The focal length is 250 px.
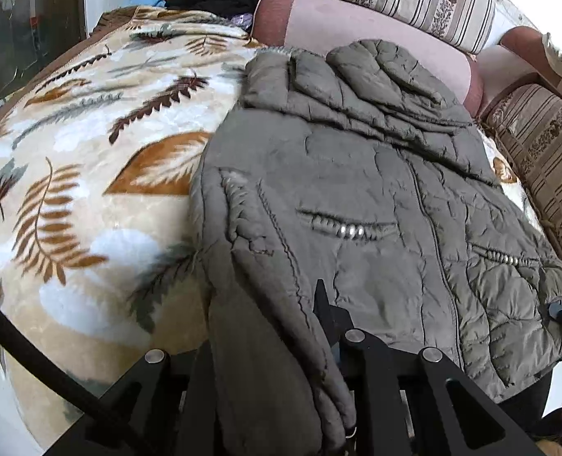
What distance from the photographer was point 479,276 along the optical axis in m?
0.217

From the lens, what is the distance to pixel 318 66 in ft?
1.039

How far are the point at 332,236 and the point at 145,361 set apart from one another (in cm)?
18.5

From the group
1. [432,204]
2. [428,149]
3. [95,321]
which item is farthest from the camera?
[428,149]

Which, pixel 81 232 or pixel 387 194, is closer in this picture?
pixel 81 232

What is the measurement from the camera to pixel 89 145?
24.9cm

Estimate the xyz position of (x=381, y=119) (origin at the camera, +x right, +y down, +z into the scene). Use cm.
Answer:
(13.8, -15.0, 30.7)

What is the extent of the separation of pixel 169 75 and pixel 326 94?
278 mm

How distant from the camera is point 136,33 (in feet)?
1.448

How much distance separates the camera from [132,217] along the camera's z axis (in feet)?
0.709

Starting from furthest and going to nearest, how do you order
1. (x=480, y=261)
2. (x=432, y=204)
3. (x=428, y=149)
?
(x=428, y=149)
(x=432, y=204)
(x=480, y=261)

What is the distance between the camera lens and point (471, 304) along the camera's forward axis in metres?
0.199

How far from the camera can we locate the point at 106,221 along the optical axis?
0.206m

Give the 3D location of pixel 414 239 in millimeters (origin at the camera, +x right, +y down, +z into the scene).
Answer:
(139, 12, 238)

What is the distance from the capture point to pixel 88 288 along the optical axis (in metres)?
0.171

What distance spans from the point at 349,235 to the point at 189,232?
149mm

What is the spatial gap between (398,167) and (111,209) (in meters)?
0.348

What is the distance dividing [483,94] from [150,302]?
1.093 m

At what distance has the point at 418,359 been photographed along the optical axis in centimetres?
6.5

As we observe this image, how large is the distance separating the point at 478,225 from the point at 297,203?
0.839 feet

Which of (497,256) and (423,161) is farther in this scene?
(423,161)

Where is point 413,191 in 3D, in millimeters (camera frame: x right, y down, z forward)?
(165, -45, 283)
